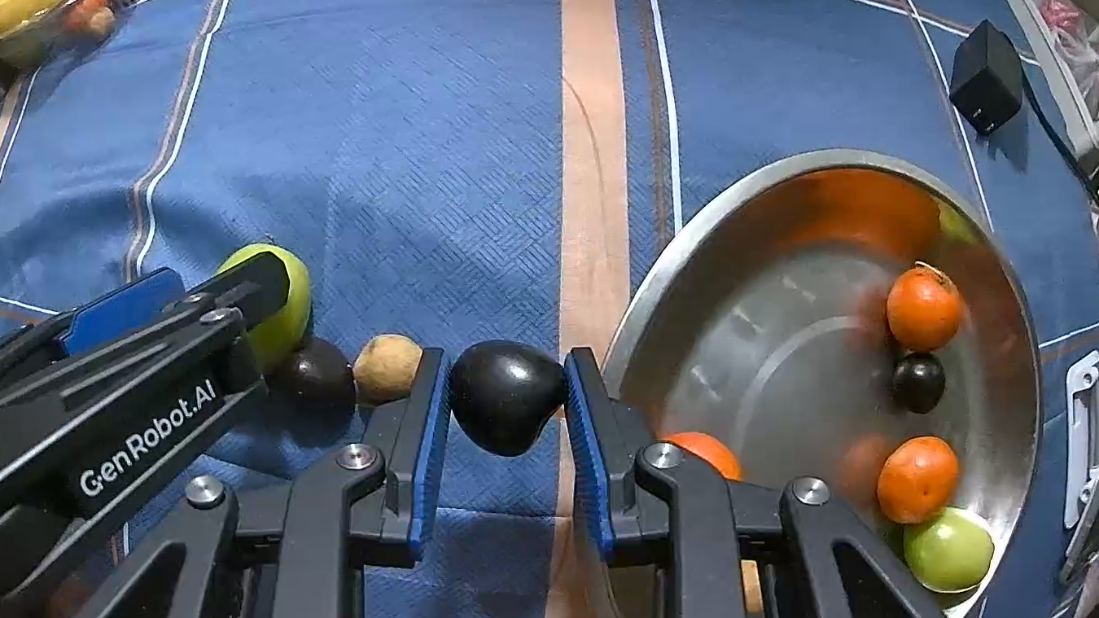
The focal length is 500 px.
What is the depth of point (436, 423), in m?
0.093
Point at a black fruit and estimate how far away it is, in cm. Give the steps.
Location: (505, 392)
Edges: (468, 437), (535, 347)
Size in the image = √((535 - 468)² + (437 - 347)²) = 112 px
Real size ≈ 2.7 cm
Distance from the camera = focal length · real size / size in the image = 500 · 2.7 / 112 = 12.1 cm
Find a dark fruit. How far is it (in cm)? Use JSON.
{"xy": [917, 382], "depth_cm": 14.5}
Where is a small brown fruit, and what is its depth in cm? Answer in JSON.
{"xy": [387, 365], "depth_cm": 15.7}
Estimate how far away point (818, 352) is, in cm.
17.1
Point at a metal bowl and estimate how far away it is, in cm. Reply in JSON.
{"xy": [667, 262], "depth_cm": 15.2}
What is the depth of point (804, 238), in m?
0.178
